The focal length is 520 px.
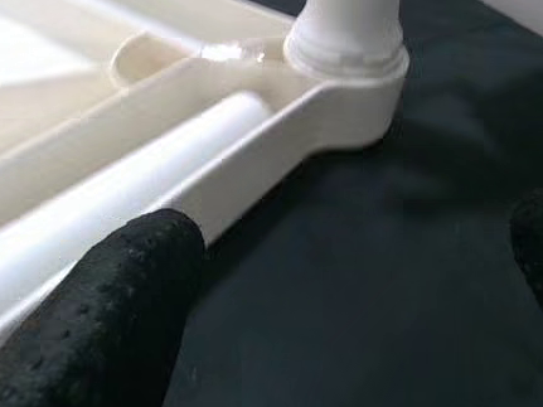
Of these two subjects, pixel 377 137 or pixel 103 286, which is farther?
pixel 377 137

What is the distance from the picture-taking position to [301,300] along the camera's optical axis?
0.19 meters

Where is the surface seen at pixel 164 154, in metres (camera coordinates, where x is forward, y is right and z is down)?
(0.194, -0.039, -0.018)

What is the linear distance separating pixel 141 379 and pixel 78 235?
10.4 centimetres

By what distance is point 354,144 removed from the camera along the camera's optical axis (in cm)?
24.0

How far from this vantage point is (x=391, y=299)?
0.19 metres

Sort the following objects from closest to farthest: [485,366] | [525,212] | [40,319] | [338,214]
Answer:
[40,319] → [525,212] → [485,366] → [338,214]

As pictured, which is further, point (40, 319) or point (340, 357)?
point (340, 357)

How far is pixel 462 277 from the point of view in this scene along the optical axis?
19.3 centimetres

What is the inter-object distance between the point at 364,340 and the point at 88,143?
4.92 inches

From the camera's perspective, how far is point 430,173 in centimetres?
23.4

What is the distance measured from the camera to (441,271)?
0.20 meters

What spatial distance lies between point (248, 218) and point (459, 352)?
9.7cm

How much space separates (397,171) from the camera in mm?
234

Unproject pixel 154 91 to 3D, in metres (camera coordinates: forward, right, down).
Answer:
(0.217, -0.048, -0.047)

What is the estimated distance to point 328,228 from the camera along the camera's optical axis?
0.21m

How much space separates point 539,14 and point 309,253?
0.32 metres

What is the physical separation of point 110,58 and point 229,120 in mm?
102

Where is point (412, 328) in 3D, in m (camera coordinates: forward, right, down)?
(0.179, 0.050, 0.045)

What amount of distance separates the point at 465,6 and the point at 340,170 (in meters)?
0.24

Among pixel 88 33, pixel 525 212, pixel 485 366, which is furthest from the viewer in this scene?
pixel 88 33

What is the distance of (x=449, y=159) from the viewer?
24.2 centimetres
